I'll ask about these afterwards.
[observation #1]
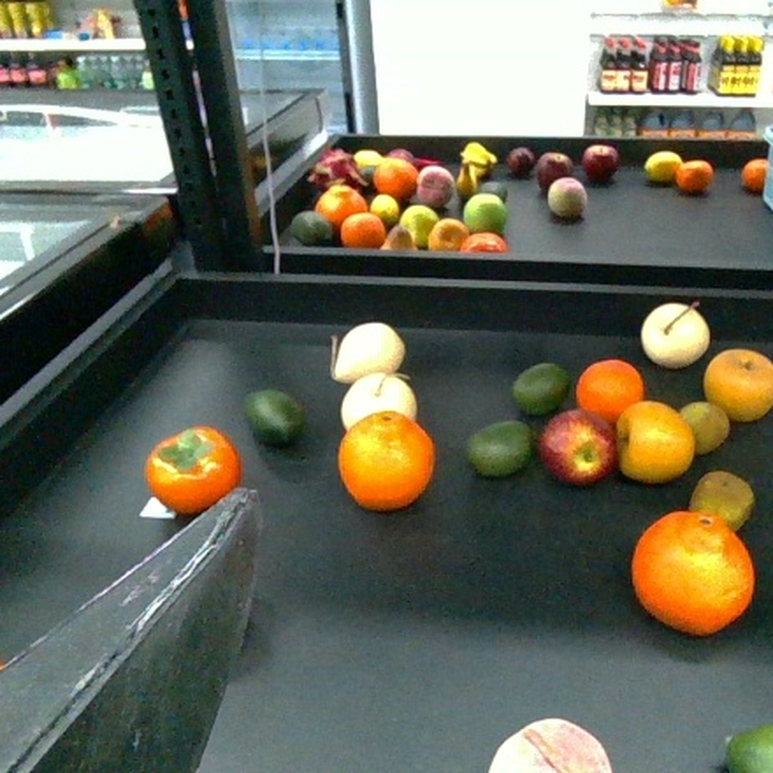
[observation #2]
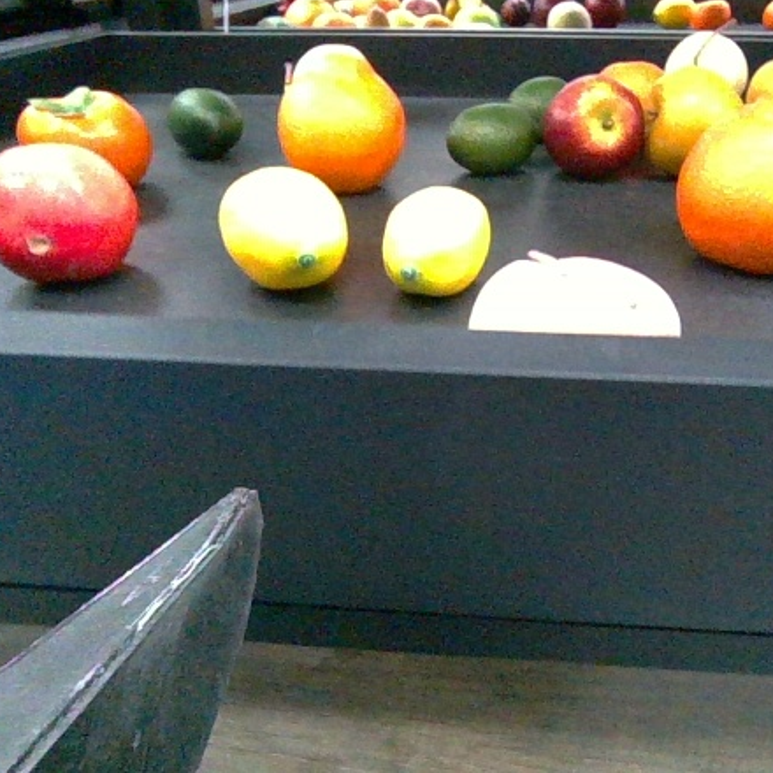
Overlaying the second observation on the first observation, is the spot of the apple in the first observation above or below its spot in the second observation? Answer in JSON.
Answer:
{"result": "below"}
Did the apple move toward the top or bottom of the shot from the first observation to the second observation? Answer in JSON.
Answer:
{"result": "top"}
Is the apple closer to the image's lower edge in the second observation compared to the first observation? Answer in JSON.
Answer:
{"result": "no"}
